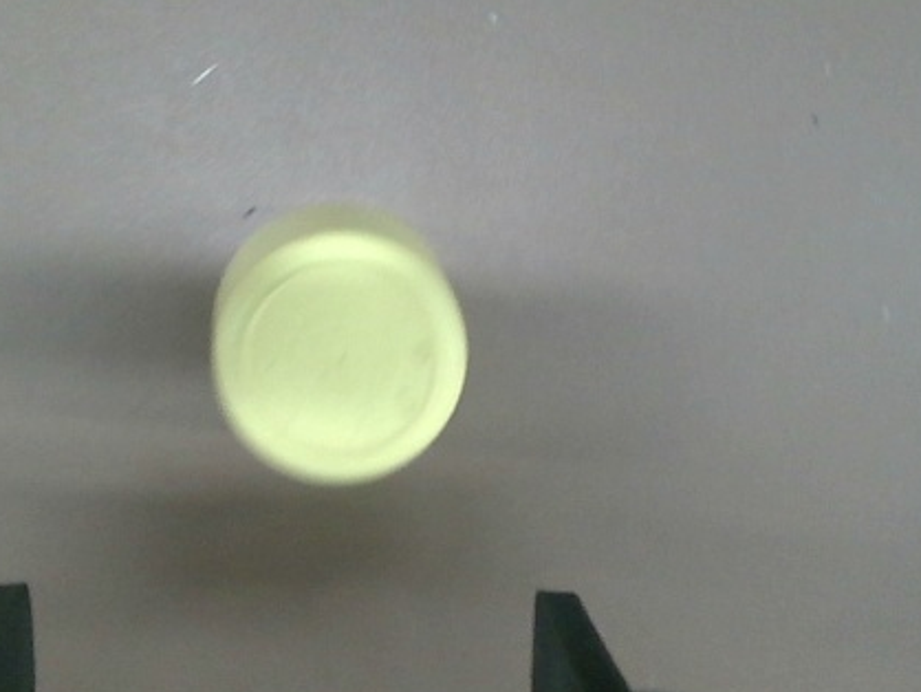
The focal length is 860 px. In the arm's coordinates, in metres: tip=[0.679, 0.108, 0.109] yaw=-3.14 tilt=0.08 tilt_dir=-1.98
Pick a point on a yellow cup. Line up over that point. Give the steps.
Yellow cup: at (338, 320)
Spot straight below the gripper: (300, 472)
Error right in the picture ≈ 0.010 m
Error up in the picture ≈ 0.054 m
Picture right, in the arm's axes = (cos(yaw), sin(yaw)) = (cos(-3.14), sin(-3.14)) = (-1.000, -0.002)
Picture up, in the arm's axes = (-sin(yaw), cos(yaw)) = (0.002, -1.000)
Move = error right × picture right + error up × picture up = 0.010 × (-1.000, -0.002) + 0.054 × (0.002, -1.000) = (-0.010, -0.054) m
Target = tip + move = (0.679, 0.108) + (-0.010, -0.054) = (0.669, 0.054) m
Distance to move = √((-0.010)² + (-0.054)²) = 0.055 m
Lined up before the move (within 0.02 m)? 0.055 ≥ 0.02, so no
